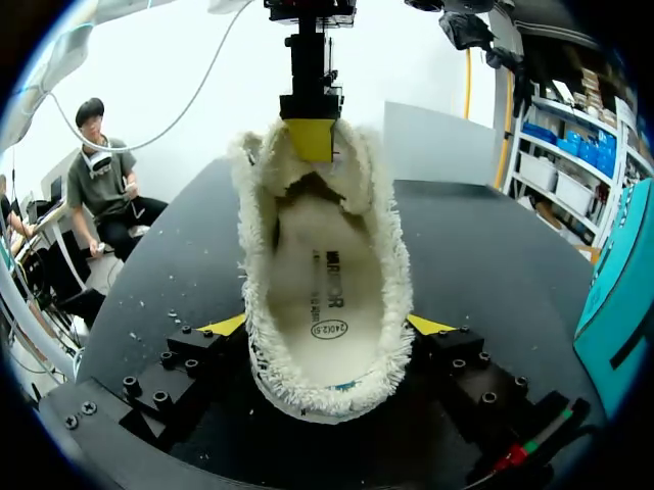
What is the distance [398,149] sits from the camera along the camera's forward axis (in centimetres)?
33.5

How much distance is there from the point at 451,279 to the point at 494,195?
0.336 meters

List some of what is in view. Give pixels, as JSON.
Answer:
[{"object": "insole", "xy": [325, 296]}]

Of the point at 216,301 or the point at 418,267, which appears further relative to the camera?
the point at 418,267

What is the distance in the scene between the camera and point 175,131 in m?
1.115

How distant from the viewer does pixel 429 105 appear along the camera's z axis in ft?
4.411

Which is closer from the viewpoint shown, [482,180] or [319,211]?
[319,211]

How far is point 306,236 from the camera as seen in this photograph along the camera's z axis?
12.0 cm

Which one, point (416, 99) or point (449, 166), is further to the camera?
point (416, 99)

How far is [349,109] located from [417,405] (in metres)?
1.602

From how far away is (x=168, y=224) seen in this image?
22.7cm

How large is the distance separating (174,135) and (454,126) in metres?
1.673

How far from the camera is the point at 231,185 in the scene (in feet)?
1.113

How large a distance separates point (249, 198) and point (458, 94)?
2.077m

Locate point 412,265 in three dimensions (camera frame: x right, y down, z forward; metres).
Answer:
(0.070, 0.020, 0.171)

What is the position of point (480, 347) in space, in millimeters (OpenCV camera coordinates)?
(61, 42, 63)

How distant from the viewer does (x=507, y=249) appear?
0.621ft

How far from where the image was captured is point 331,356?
81mm
